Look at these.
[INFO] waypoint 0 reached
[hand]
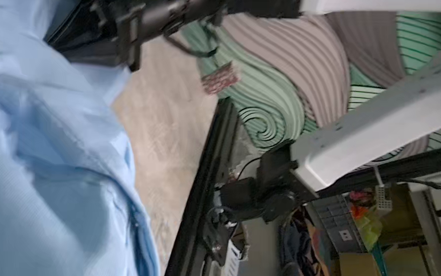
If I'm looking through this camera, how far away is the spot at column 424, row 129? That's 44.0 centimetres.
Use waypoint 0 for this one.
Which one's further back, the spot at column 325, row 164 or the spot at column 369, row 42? I'd go with the spot at column 369, row 42.
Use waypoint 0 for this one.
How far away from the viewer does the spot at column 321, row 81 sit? It's roughly 80.5 centimetres from the lens.
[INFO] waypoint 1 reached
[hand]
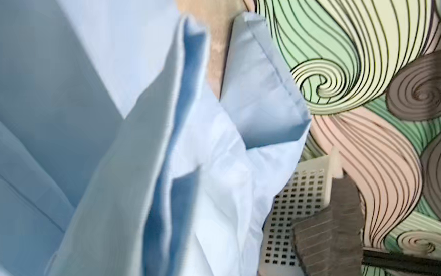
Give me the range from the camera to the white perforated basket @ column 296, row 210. 61.5 centimetres, roughly.
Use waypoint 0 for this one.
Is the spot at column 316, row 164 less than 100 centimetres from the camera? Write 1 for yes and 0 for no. 1
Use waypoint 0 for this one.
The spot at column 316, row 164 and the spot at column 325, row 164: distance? I get 1.0 centimetres.
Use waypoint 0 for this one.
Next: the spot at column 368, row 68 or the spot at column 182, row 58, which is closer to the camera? Pretty sure it's the spot at column 182, row 58.
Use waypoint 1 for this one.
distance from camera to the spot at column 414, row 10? About 56.8 centimetres.
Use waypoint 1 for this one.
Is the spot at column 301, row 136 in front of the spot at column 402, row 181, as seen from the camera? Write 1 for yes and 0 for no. 1
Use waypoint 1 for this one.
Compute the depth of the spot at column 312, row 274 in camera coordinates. 52.4 centimetres.
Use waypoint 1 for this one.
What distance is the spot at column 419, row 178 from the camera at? It's 76.6 centimetres away.
